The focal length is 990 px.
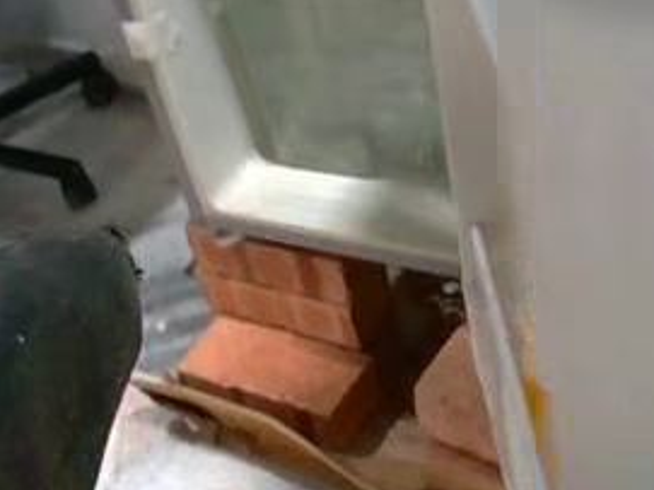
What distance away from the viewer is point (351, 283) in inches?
39.50

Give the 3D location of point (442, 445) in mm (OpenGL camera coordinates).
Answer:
(102, -176, -868)

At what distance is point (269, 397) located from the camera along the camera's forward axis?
1.04 meters

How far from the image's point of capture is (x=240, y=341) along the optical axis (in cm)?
110.8

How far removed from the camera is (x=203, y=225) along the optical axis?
104.6cm

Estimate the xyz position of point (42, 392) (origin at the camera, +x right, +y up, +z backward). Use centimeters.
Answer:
(-2.1, -1.1, -7.6)

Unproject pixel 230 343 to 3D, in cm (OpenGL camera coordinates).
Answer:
(-10.8, -11.0, -110.9)

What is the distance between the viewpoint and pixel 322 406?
1.01 metres

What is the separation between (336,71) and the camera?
0.92m

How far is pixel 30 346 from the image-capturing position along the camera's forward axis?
75 mm

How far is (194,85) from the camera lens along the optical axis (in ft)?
3.13

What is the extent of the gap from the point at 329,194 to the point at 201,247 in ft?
0.60

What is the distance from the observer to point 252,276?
1071 millimetres
